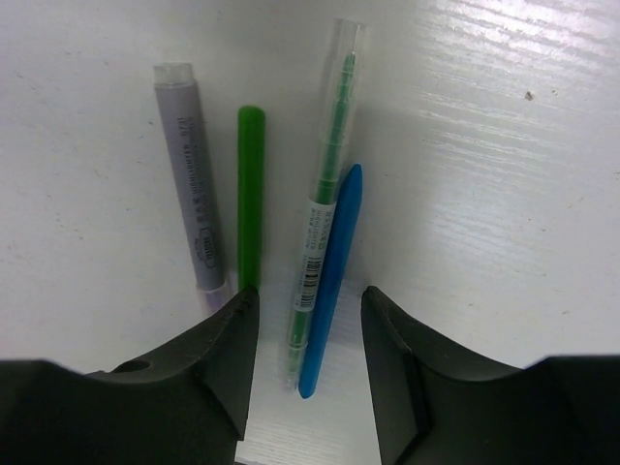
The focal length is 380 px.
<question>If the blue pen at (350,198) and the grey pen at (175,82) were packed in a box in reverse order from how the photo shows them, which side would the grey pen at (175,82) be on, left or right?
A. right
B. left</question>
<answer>A</answer>
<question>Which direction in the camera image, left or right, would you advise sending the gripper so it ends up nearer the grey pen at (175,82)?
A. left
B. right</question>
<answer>A</answer>
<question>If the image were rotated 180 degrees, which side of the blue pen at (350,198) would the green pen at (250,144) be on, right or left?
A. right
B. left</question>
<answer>A</answer>
